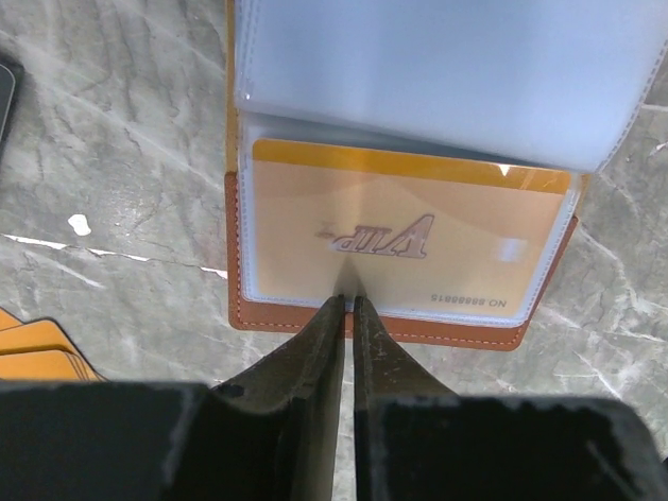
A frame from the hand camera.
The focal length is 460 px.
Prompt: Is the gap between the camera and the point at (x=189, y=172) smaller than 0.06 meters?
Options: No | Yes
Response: No

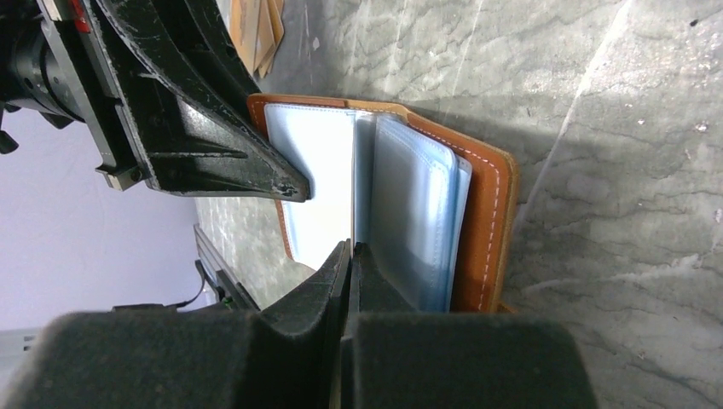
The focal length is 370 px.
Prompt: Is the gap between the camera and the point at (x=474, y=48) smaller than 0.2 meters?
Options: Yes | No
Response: Yes

